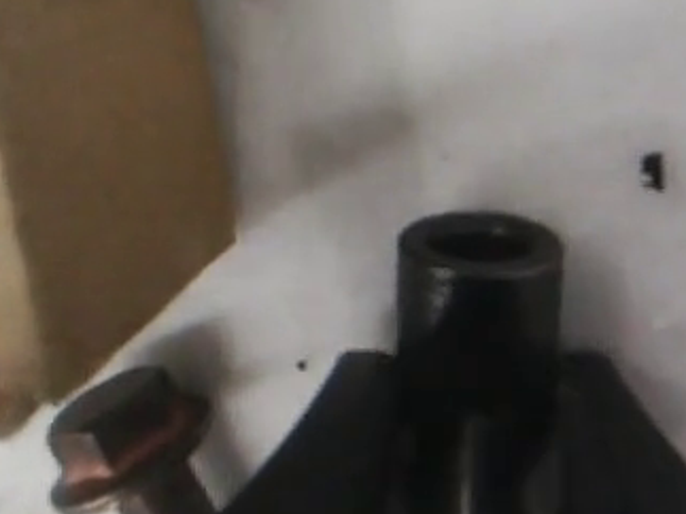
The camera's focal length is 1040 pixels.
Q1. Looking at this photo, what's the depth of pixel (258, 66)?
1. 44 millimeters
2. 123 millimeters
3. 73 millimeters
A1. 2

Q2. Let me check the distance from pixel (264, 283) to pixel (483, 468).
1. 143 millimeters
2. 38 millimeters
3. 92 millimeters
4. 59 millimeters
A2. 2

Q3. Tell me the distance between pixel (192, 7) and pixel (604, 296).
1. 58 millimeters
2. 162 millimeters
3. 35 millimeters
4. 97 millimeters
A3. 1

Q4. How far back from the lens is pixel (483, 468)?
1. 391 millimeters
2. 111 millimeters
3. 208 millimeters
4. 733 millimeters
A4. 2

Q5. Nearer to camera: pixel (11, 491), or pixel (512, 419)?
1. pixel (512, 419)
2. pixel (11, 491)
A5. 1

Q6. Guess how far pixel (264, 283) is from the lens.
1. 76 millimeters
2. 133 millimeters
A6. 2

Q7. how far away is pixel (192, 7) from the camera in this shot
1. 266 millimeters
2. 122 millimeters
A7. 2

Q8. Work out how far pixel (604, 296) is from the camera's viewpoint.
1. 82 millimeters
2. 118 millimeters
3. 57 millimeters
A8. 2

